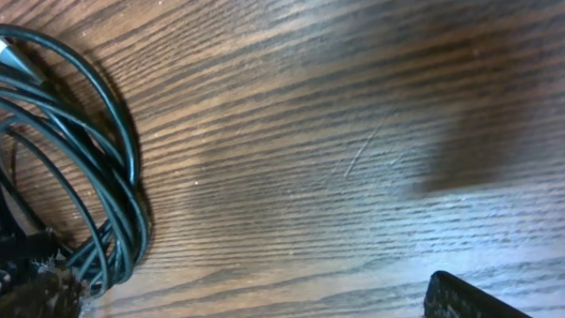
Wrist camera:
Prompt: the depth at the spot at pixel (508, 285)? In meters, please.
Response: 0.124

Prompt: the depth at the spot at pixel (439, 168)? In meters, please.
Response: 0.115

Prompt: the depth at the spot at pixel (204, 45)? In meters, please.
Response: 0.122

Prompt: the depth at the spot at pixel (437, 246)? In meters, please.
Response: 0.126

